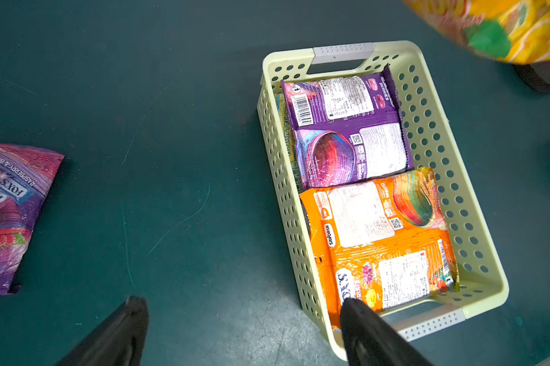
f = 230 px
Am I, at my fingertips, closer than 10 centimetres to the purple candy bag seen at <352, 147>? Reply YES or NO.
NO.
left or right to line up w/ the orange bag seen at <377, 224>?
Right.
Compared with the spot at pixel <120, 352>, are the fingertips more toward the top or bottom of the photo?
Top.
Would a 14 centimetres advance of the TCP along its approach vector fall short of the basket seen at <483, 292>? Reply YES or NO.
NO.
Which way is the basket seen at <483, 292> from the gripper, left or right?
Right.
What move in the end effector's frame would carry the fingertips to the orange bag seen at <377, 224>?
Right: 14.6 centimetres; down: 6.3 centimetres; forward: 14.0 centimetres.
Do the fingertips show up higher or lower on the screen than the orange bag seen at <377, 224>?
Lower.
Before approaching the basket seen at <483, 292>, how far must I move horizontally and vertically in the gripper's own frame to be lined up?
Right: 25.7 centimetres; down: 12.1 centimetres.
